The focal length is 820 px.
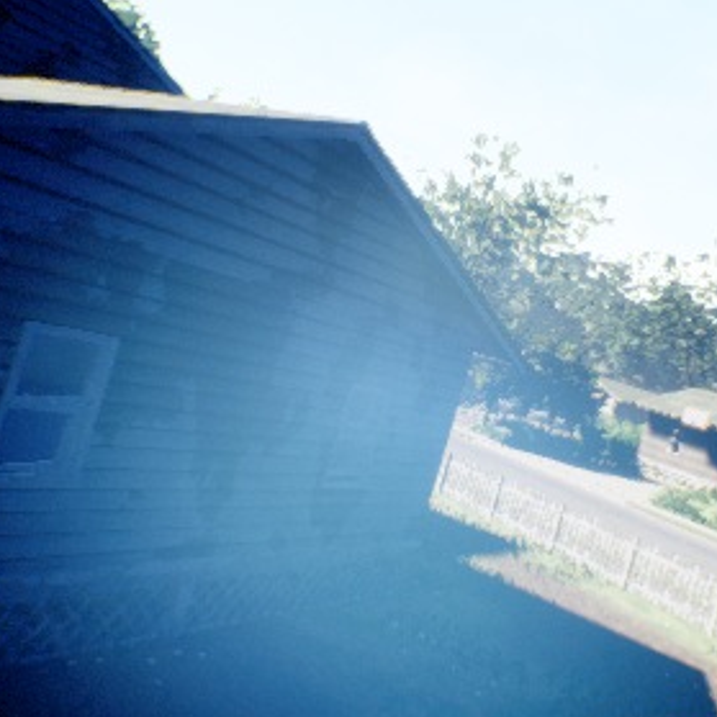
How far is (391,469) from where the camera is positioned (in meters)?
13.4

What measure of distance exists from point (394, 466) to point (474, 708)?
399 cm

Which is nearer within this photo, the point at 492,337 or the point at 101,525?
the point at 101,525

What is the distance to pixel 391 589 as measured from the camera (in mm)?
14494

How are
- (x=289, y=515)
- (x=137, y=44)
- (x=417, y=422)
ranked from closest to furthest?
(x=289, y=515) → (x=417, y=422) → (x=137, y=44)

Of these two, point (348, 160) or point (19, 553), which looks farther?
point (348, 160)

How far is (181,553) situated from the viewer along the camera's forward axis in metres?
10.3

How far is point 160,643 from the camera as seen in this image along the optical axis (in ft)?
33.9

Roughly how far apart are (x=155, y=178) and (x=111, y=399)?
234 cm

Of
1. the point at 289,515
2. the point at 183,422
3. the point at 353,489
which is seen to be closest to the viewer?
the point at 183,422

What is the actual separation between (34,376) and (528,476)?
22136 millimetres

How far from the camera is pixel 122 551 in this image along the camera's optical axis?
9637 mm

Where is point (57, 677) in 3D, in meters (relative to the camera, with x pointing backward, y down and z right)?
(-9.01, 3.24, -3.00)

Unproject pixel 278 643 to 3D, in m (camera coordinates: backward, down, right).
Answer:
(-11.19, 3.74, -0.97)

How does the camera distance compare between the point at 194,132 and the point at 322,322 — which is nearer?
the point at 194,132

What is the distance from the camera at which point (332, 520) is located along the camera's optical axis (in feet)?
41.0

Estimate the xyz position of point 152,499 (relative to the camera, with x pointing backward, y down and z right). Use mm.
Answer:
(-9775, 1587, -2262)

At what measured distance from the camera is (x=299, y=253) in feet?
34.5

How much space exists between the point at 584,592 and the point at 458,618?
5.28 m

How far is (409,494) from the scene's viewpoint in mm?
13987

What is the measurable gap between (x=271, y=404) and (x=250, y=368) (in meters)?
0.68

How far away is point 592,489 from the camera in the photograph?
3712 cm

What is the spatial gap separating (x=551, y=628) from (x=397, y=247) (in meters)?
7.71
